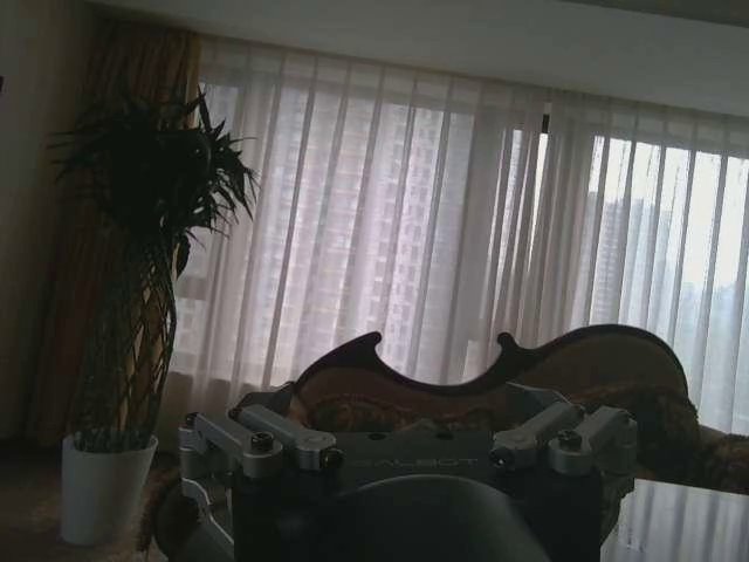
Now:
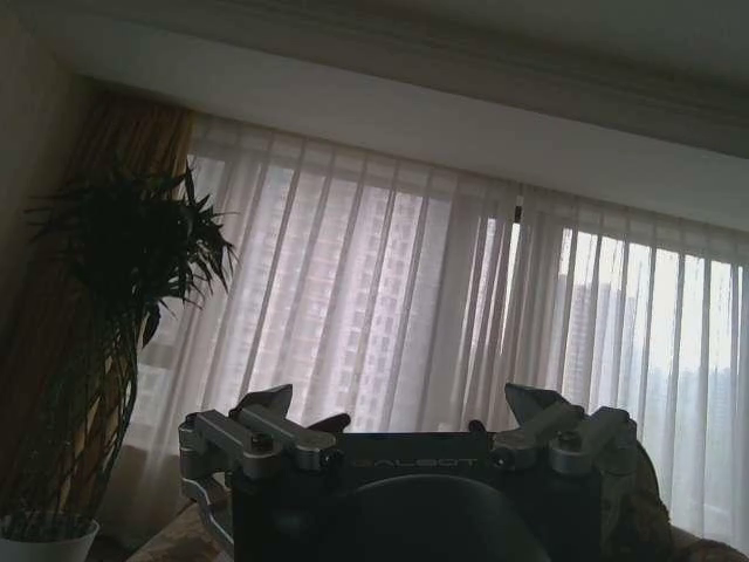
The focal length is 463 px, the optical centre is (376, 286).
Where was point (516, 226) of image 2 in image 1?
[544, 137]
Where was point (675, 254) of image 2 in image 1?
[717, 157]
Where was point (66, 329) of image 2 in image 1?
[102, 266]
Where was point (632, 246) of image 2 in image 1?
[669, 151]
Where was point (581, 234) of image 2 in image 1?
[613, 141]
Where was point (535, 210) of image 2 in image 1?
[564, 117]
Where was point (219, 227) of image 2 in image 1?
[238, 154]
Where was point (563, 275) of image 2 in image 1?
[593, 188]
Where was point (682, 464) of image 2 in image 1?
[713, 370]
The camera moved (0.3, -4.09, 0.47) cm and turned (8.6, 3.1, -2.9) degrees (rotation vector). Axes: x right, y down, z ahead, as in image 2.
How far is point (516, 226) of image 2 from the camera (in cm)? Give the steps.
Match in image 1: (544, 137)
Lens distortion: small
Corrected for the turn = (544, 137) rotated by (-8.6, -3.1, 2.9) degrees = (516, 220)
Shift in y = 220 − 226 = -6 px, too small to triangulate
Depth ≈ 276.0 cm
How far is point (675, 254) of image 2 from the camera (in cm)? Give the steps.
Match in image 1: (717, 157)
Lens distortion: small
Corrected for the turn = (717, 157) rotated by (-8.6, -3.1, 2.9) degrees = (676, 248)
Shift in y = 248 − 254 = -6 px, too small to triangulate
Depth ≈ 279.1 cm
